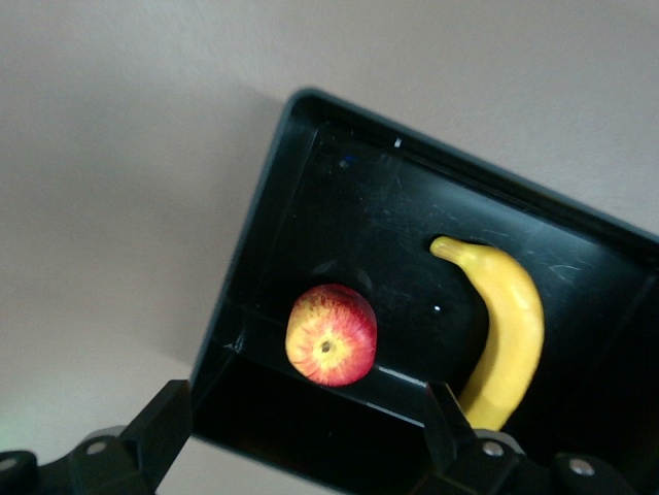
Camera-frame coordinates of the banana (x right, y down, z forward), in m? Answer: (0.133, 0.103, 0.316)
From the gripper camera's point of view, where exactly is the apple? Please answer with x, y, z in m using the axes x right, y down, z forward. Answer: (0.000, 0.053, 0.283)
